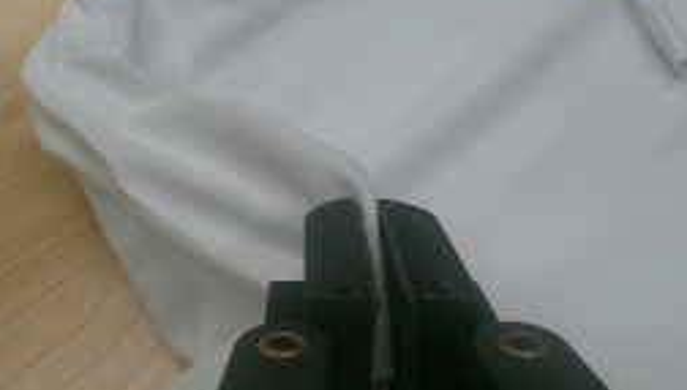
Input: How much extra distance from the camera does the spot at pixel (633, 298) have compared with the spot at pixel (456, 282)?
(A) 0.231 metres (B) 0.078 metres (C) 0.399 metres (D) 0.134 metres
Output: (B)
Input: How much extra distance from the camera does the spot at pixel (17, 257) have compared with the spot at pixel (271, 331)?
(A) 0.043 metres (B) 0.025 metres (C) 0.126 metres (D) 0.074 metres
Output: (D)
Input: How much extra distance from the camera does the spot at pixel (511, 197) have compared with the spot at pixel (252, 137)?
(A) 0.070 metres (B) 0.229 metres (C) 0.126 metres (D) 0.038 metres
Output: (D)
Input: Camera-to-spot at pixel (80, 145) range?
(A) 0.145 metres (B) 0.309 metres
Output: (A)
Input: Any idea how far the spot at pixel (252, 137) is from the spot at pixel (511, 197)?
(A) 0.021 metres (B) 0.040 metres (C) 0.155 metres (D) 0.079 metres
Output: (D)
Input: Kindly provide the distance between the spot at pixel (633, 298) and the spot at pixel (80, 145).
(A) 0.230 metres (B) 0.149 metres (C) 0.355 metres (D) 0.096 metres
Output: (B)
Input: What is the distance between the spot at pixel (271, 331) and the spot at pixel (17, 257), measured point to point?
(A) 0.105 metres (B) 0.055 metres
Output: (A)
